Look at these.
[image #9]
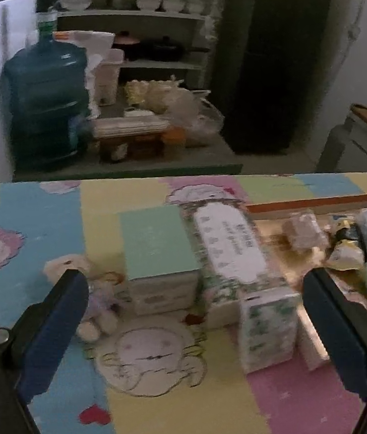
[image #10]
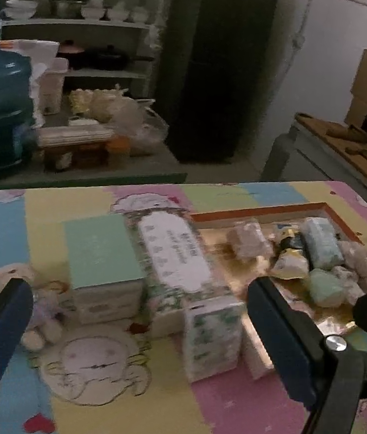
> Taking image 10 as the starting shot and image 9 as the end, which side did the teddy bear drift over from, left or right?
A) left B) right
A
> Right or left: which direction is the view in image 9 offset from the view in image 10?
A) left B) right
A
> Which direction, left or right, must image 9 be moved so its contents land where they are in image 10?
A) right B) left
B
